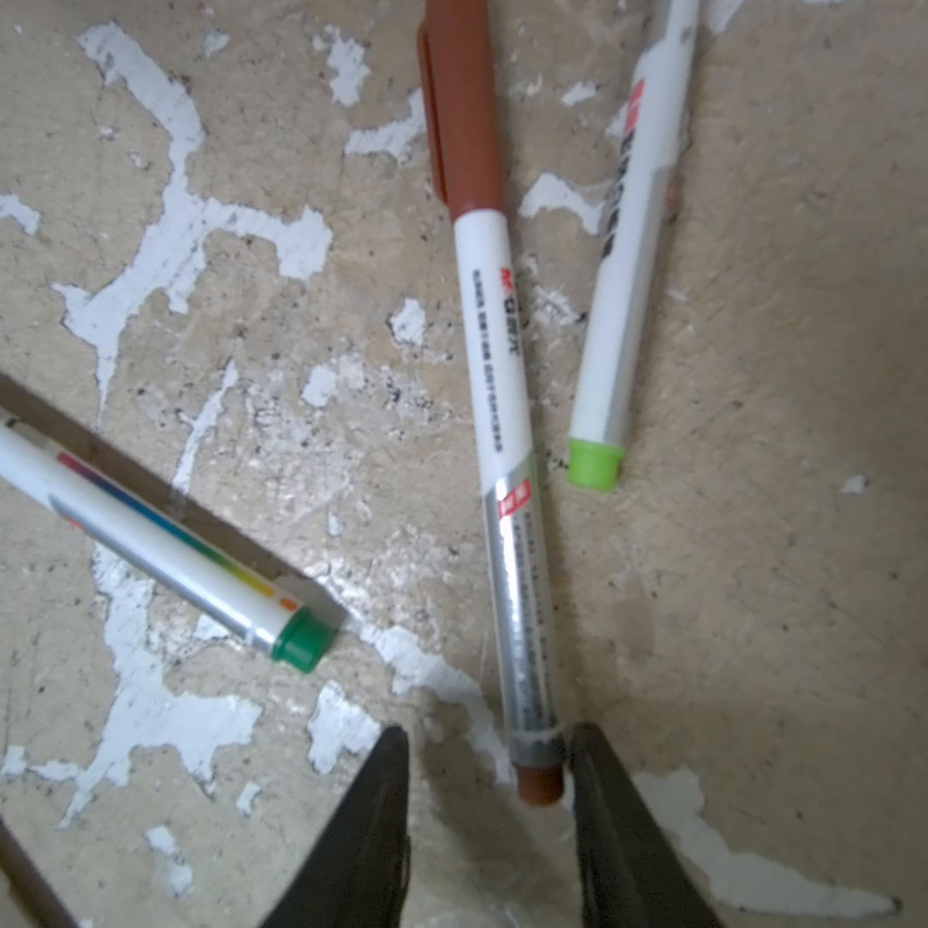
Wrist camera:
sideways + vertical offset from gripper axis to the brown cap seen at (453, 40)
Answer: Left: 0.004 m; up: 0.108 m.
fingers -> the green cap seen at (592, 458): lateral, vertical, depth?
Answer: Right: 0.020 m; up: 0.046 m; forward: 0.020 m.
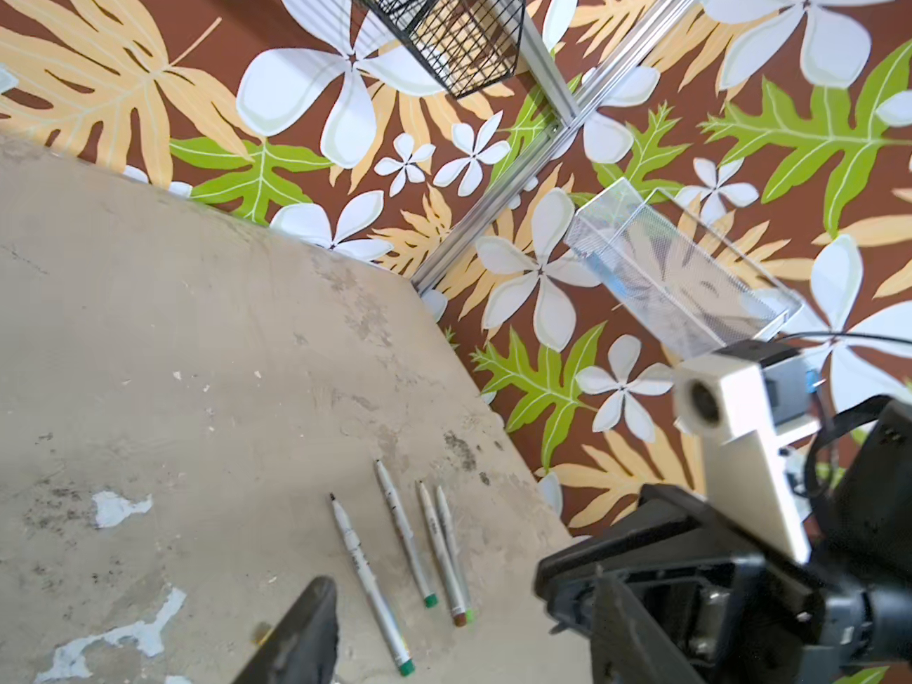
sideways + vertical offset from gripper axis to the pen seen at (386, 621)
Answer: Left: 0.055 m; down: 0.240 m.
